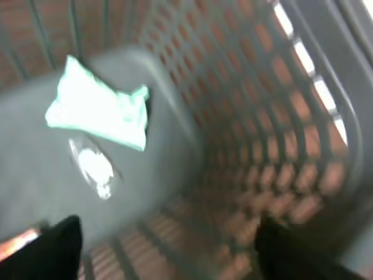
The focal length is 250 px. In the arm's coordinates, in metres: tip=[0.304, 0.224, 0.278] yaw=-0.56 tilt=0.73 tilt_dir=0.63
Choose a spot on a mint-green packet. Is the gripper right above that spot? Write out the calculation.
Mint-green packet: at (100, 109)
Where the gripper would land: (105, 204)
Offset right in the picture ≈ -0.015 m
Offset up in the picture ≈ 0.127 m
Picture right, in the arm's axes = (cos(yaw), sin(yaw)) = (cos(-0.56), sin(-0.56)) = (0.847, -0.531)
Picture up, in the arm's axes = (-sin(yaw), cos(yaw)) = (0.531, 0.847)
Move = offset right × picture right + offset up × picture up = -0.015 × (0.847, -0.531) + 0.127 × (0.531, 0.847) = (0.055, 0.116) m
Target = tip + move = (0.304, 0.224) + (0.055, 0.116) = (0.359, 0.340) m
Length of the move = √(0.055² + 0.116²) = 0.128 m
Lined up (within 0.02 m)? 0.128 ≥ 0.02, so no
